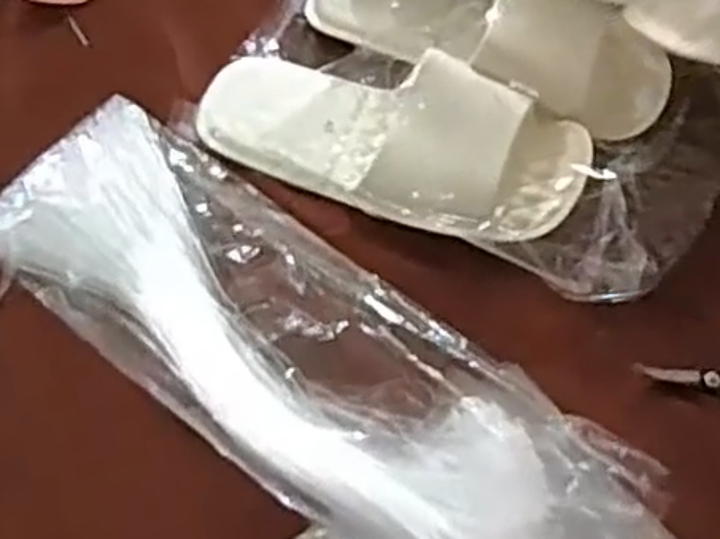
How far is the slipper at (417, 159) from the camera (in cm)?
69.1
